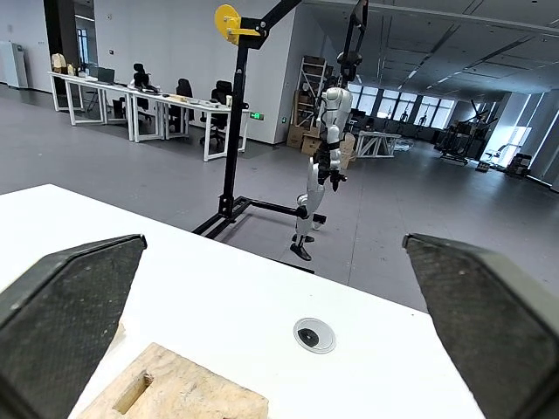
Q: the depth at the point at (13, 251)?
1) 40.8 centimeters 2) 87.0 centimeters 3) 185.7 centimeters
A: 1
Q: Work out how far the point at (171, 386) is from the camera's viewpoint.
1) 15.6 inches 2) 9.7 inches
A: 2
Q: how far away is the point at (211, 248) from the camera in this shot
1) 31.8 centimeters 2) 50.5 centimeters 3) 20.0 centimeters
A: 2
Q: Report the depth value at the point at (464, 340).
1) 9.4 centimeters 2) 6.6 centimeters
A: 2
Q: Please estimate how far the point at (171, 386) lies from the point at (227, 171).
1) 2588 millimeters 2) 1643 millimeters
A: 2
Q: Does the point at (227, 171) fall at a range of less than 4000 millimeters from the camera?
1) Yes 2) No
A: 1
